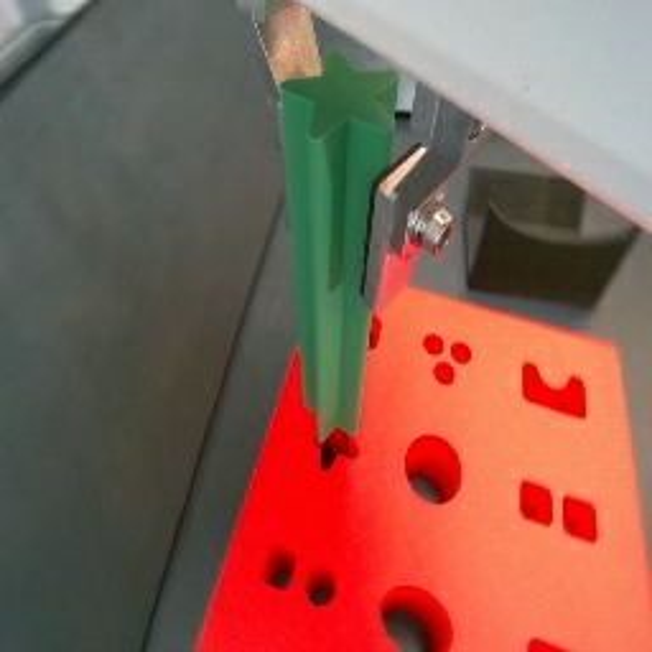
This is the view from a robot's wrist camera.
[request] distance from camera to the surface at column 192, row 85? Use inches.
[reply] 15.4 inches
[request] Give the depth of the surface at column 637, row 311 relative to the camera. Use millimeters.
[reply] 372 millimeters
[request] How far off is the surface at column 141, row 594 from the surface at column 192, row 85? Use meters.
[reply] 0.339 meters
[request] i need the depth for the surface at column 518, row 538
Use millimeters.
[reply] 232 millimeters
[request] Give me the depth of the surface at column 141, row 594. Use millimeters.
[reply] 255 millimeters
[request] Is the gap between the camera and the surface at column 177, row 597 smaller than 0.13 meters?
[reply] no
